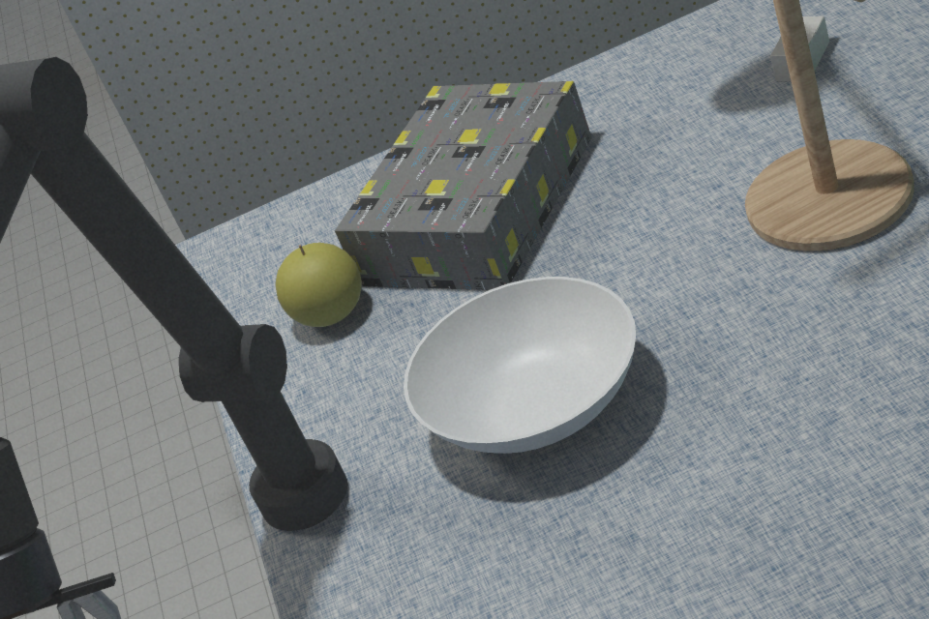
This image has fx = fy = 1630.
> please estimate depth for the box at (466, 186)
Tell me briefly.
Estimated at 1.42 m.
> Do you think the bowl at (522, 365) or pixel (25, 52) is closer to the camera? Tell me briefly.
The bowl at (522, 365), by the look of it.
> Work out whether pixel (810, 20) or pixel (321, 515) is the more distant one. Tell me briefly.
Pixel (810, 20) sits farther back.
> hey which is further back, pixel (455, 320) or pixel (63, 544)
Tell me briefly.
Pixel (63, 544) sits farther back.
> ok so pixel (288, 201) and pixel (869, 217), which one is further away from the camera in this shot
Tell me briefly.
Pixel (288, 201), it's more distant.
